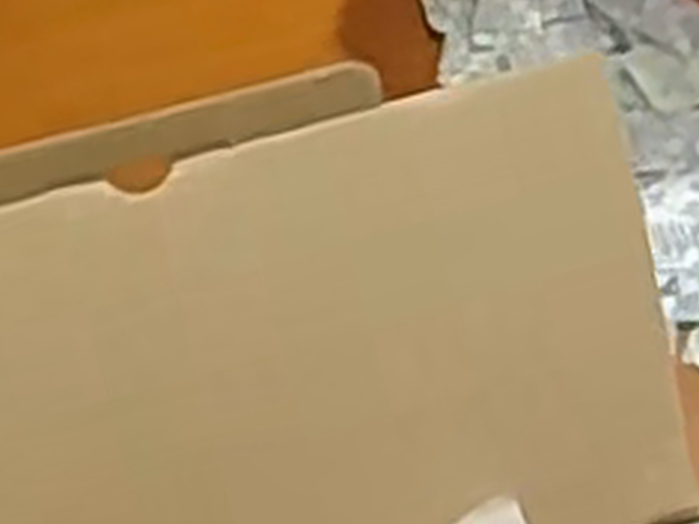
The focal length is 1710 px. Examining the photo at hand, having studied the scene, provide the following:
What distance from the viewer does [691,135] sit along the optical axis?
0.69 m

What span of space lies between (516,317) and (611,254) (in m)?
0.03

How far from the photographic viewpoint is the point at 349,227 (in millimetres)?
480

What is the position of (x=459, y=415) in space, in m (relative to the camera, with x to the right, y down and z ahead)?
(0.032, 0.045, 0.500)

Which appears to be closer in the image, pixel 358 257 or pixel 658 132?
pixel 358 257

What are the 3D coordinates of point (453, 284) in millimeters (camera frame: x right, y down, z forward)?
(30, 6, 488)

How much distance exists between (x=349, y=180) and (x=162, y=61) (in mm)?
285

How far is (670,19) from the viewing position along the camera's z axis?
715 mm

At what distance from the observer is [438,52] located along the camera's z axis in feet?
2.37

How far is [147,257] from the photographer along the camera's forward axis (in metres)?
0.47

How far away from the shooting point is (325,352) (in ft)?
1.61

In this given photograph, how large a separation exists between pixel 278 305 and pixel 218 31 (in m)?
0.29

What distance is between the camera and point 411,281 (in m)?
0.49

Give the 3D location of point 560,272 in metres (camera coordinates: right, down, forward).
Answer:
(0.061, 0.003, 0.494)

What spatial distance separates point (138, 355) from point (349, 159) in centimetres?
8.0

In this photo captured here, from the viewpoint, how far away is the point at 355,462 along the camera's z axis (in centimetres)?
49.8

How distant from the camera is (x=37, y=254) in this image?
464mm

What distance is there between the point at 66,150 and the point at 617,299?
6.50 inches

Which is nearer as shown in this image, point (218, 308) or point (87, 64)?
point (218, 308)

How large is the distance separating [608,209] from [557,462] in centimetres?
7.8

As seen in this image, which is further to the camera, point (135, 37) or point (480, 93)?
point (135, 37)
